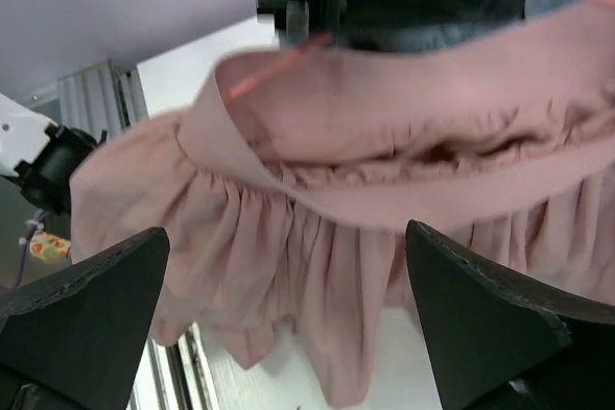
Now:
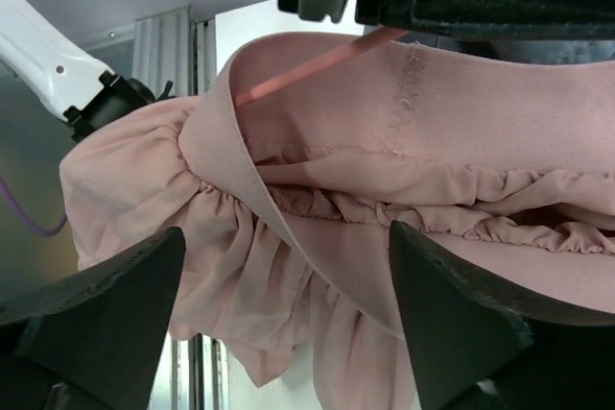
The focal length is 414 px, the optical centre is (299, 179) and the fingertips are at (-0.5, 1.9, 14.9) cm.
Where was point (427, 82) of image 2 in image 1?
[346, 73]
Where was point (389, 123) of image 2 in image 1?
[326, 105]
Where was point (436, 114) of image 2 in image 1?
[355, 94]
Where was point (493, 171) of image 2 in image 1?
[401, 126]
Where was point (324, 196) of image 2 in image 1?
[288, 168]
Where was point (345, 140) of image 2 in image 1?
[297, 121]
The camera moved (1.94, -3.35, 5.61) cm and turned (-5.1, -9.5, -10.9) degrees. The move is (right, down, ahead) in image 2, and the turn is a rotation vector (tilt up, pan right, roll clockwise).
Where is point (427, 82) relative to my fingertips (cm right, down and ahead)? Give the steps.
Match in image 1: (346, 73)
Lens distortion: small
Without the rotation = (346, 73) rotated by (5.1, 9.5, 10.9) degrees = (444, 46)
Parallax in y = 46 - 82 = -36 px
Pixels from centre = 46 - 179 = -133 px
Depth = (focal length * move down - pixels from centre * move ahead) / parallax = (414 * (-3.35) - (-133) * 5.61) / (-36) = (-1386.9 - (-746.13)) / (-36) = -640.77 / (-36) = 17.8 cm
Right of the camera = (x - centre x) * depth / focal length = (427 - 299) * 17.8 / 414 = 5.5 cm
Down from the camera = (y - centre y) * depth / focal length = (82 - 179) * 17.8 / 414 = -4.2 cm
Offset = (right, down, depth) - fingertips = (5.5, -4.2, 17.8) - (-0.5, 1.9, 14.9) = (6.0, -6.1, 2.9) cm
Is that point where the fingertips would close? no
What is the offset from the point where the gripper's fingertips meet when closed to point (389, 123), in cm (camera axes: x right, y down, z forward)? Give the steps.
Match in image 1: (326, 105)
Lens distortion: small
Without the rotation = (326, 105) rotated by (5.1, 9.5, 10.9) degrees = (415, 77)
Parallax in y = 77 - 123 = -46 px
Pixels from centre = 77 - 179 = -102 px
Depth = (focal length * move down - pixels from centre * move ahead) / parallax = (414 * (-3.35) - (-102) * 5.61) / (-46) = (-1386.9 - (-572.22)) / (-46) = -814.68 / (-46) = 17.7 cm
Right of the camera = (x - centre x) * depth / focal length = (389 - 299) * 17.7 / 414 = 3.8 cm
Down from the camera = (y - centre y) * depth / focal length = (123 - 179) * 17.7 / 414 = -2.4 cm
Offset = (right, down, depth) - fingertips = (3.8, -2.4, 17.7) - (-0.5, 1.9, 14.9) = (4.3, -4.3, 2.8) cm
Is that point where the fingertips would close? no
